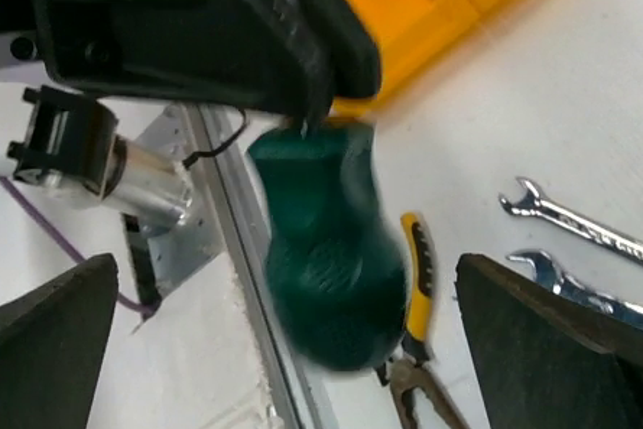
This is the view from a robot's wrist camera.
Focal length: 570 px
Prompt: Measure how far the green screwdriver is from the gripper's fingertips. Measure in mm. Return JSON.
Response: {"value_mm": 27}

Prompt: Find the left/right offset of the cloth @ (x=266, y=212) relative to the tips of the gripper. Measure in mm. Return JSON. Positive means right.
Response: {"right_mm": null}

